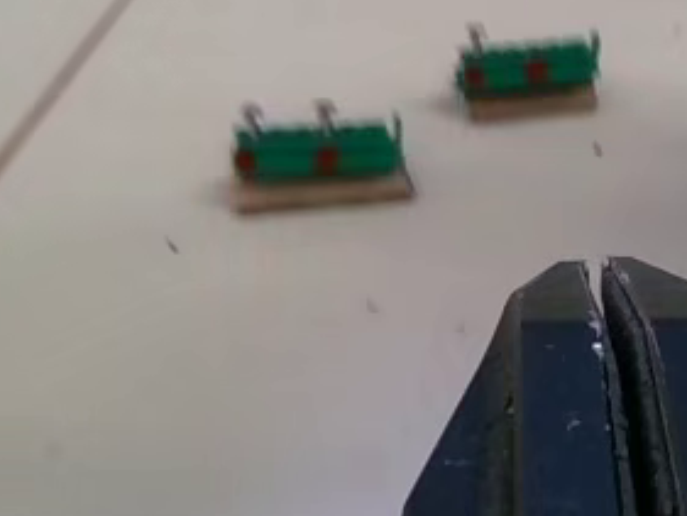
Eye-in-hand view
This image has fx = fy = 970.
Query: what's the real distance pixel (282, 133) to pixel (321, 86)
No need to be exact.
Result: 5cm
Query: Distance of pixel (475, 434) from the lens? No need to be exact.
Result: 7cm
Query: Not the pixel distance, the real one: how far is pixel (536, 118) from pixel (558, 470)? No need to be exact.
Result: 25cm
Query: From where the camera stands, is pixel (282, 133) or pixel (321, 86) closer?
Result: Pixel (282, 133)
